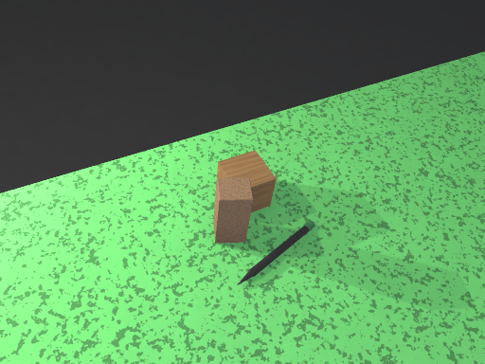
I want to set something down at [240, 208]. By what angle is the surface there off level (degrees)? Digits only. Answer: 90
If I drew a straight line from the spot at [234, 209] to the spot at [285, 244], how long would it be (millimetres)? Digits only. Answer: 99
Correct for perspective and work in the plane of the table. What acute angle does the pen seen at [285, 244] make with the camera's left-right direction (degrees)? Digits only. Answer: 44
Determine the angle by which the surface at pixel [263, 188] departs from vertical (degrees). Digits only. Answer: 1
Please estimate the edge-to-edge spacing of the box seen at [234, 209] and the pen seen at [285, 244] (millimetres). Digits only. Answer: 36
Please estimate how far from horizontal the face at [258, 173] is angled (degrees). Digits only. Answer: 0
